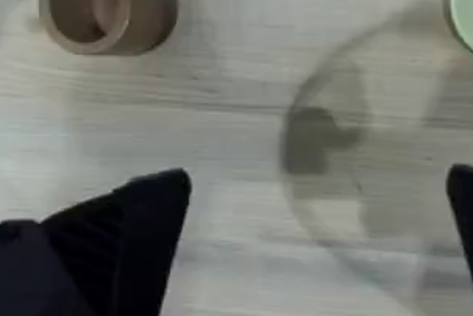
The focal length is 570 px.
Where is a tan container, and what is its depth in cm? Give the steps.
Position in the image: (105, 2)
Endpoints: (39, 4), (177, 4)
Span in pixels = 177 − 39 = 138 px
Real span ≈ 8.5 cm
Distance from the camera = focal length × real span / span in pixels = 570 × 8.5 / 138 = 35.1 cm
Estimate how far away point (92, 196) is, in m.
0.413
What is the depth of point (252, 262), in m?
0.407
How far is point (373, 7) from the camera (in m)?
0.373
